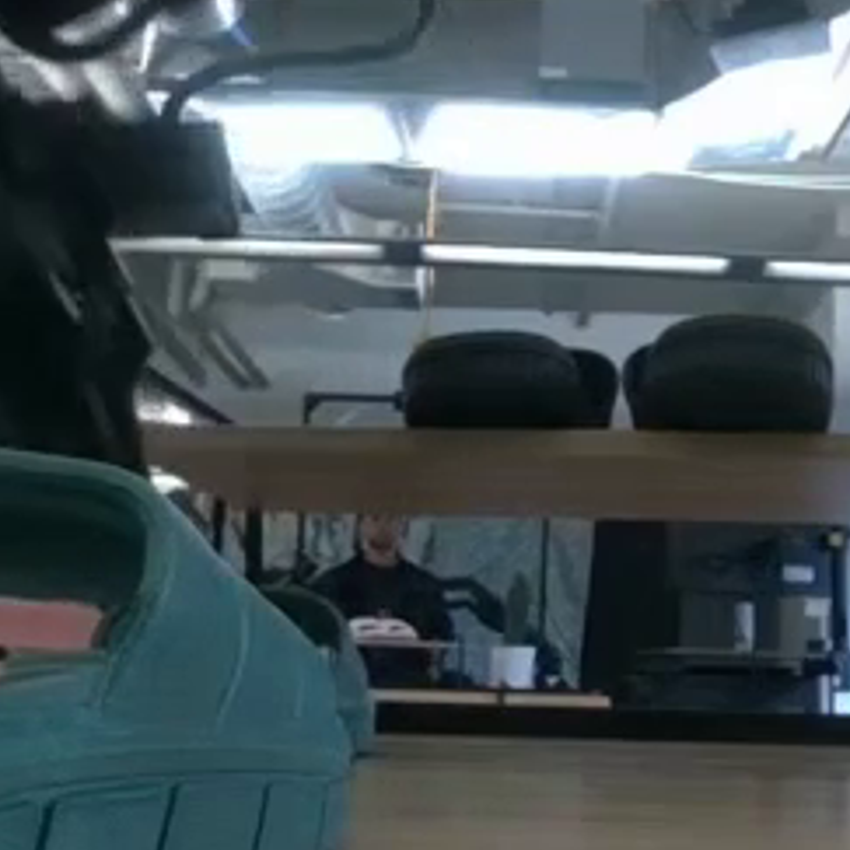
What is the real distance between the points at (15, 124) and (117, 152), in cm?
2.9
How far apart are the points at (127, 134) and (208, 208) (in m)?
0.031
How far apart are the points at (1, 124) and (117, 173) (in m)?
0.035
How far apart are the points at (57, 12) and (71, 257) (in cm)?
11.0
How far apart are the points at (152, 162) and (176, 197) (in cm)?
1.2
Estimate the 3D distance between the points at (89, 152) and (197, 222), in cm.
4.3
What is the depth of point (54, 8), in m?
0.345
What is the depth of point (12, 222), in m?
0.281
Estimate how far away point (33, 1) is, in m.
0.340
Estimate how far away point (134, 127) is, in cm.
34.8
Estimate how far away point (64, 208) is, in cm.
34.2
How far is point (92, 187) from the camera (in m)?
0.348
